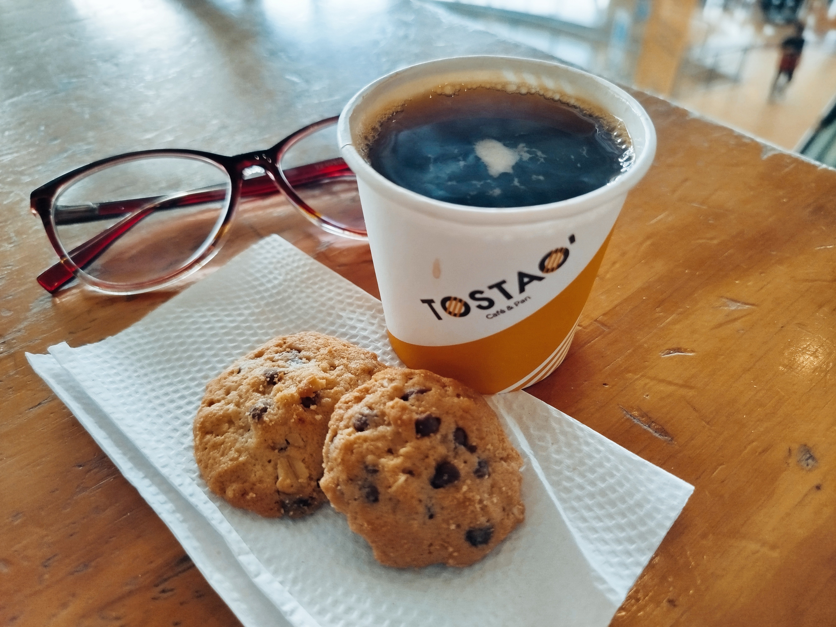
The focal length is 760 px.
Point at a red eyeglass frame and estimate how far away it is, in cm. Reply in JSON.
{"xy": [193, 197], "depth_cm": 26.6}
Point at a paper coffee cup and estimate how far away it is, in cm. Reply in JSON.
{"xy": [487, 255], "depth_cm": 16.6}
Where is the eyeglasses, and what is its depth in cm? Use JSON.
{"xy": [176, 210], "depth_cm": 26.5}
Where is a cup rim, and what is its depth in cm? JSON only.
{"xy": [492, 212], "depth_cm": 15.7}
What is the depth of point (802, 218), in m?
0.251
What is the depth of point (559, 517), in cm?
17.2
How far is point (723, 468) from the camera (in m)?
0.188
